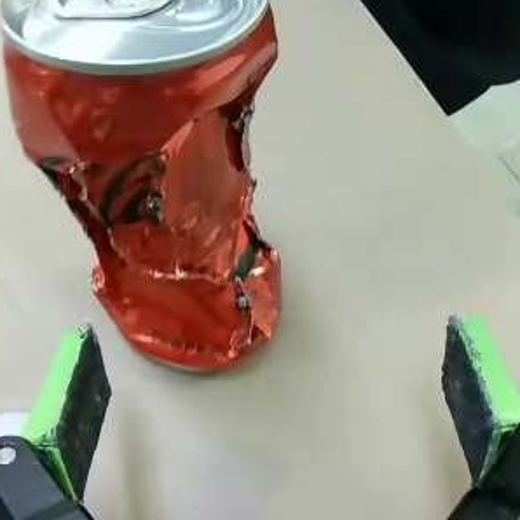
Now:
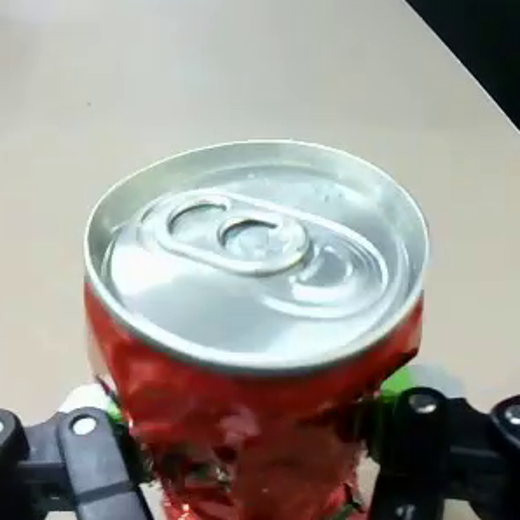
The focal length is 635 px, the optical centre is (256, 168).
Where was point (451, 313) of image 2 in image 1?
[283, 118]
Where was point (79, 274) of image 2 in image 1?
out of view
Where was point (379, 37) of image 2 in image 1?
out of view
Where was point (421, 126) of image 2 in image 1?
out of view
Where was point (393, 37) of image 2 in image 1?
out of view
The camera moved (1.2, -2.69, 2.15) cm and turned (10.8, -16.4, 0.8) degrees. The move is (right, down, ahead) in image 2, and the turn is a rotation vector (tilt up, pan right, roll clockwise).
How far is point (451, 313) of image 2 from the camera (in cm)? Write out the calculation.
Same point in image 1: (283, 118)
Lens distortion: too large to triangulate
Estimated depth ~ 22.4 cm
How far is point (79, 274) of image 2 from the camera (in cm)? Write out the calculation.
Same point in image 1: out of view, so can't triangulate
Estimated depth ~ 27.5 cm
